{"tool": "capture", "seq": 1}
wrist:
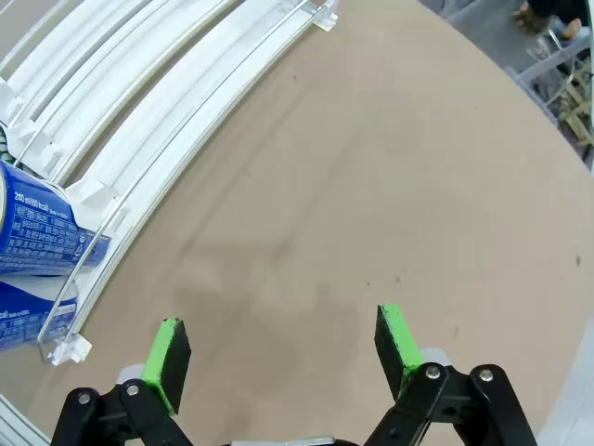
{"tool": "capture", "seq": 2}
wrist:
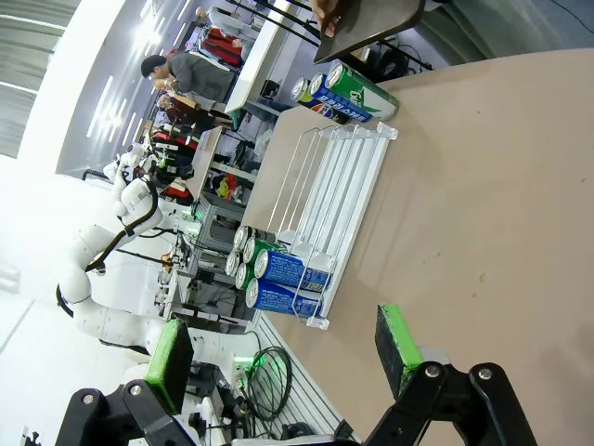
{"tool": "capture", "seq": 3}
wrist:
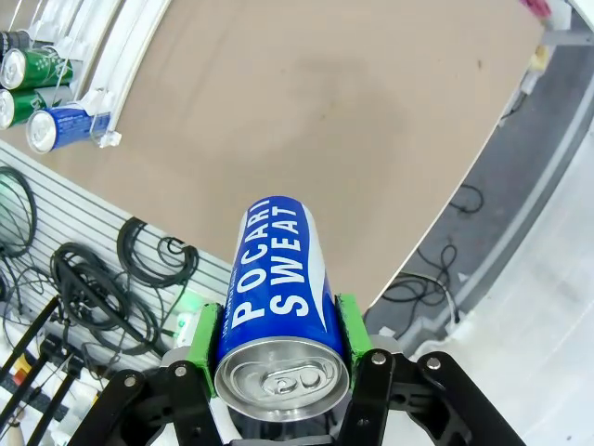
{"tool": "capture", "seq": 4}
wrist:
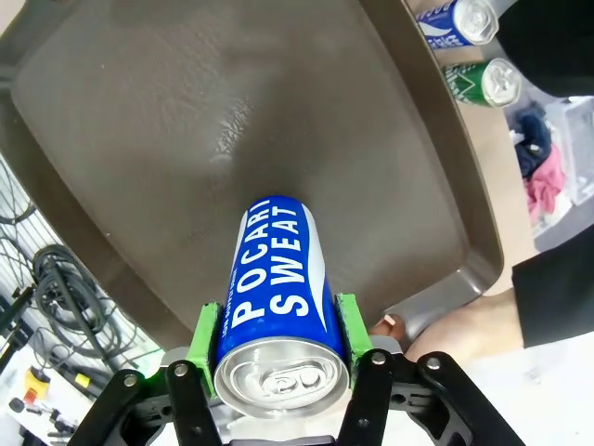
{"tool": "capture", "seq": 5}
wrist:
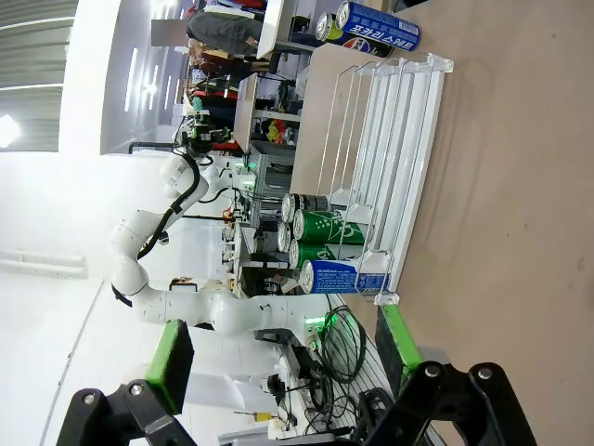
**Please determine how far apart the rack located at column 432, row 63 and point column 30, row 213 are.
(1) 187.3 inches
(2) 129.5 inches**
1

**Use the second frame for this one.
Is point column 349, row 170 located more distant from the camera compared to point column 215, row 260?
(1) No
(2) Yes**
1

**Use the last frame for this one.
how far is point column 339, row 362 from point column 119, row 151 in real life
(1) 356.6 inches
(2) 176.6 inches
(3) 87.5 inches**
2

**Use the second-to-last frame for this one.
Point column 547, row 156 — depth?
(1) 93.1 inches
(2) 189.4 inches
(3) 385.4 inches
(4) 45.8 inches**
4

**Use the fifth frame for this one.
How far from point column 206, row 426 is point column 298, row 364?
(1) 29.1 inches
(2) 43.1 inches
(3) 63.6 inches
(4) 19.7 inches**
3

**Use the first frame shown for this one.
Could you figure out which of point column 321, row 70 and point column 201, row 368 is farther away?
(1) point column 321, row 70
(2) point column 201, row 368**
1

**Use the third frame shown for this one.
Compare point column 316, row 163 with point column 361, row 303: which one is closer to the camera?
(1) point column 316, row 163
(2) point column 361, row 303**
1

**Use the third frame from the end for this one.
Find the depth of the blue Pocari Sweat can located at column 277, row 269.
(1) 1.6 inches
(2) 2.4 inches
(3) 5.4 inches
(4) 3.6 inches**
3

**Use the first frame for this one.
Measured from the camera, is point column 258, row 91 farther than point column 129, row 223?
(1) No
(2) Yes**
2

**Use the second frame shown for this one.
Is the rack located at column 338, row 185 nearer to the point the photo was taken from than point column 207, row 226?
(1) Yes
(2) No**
1

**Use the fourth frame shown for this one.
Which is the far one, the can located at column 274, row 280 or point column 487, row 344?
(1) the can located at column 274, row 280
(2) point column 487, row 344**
2

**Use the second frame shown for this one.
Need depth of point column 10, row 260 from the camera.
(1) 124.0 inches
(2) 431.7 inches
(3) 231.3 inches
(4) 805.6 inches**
1

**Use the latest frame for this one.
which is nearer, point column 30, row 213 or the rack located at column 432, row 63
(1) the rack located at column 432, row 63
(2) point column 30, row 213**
1

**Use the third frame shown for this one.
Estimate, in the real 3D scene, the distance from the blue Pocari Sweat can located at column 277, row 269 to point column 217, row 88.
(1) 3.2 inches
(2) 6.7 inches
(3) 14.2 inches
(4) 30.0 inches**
3

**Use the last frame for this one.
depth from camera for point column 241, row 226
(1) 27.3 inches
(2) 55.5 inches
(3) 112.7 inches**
3

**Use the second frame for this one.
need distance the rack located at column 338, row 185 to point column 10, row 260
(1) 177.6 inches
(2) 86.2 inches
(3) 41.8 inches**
1

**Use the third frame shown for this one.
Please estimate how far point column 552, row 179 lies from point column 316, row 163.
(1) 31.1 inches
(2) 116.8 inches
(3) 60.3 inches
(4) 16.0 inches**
3

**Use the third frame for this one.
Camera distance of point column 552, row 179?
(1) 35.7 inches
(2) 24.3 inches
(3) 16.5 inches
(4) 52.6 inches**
4

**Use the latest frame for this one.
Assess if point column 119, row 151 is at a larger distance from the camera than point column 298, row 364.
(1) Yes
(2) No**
1

